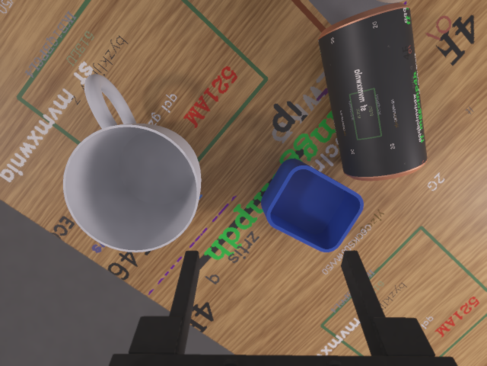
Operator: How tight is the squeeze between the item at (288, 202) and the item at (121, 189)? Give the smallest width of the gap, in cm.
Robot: 6.1
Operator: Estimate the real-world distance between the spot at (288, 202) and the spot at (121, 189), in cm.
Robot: 15.8
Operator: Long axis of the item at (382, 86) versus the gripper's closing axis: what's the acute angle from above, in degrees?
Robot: 75
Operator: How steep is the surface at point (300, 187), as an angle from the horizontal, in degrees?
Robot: 0
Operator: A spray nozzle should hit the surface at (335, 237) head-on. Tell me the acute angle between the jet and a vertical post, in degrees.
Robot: 90
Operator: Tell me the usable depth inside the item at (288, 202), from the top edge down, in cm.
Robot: 3.3
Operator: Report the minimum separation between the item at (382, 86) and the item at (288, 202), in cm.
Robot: 0.9
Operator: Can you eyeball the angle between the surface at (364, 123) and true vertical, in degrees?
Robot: 49
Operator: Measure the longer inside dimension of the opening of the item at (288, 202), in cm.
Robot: 7.0
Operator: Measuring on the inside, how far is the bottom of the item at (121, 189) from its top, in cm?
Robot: 8.1
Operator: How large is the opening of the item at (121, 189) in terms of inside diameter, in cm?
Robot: 8.4
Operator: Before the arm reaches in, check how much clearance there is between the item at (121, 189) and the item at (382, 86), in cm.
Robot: 11.9
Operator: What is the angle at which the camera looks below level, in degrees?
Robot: 76
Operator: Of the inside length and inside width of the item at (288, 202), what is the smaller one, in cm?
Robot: 5.5
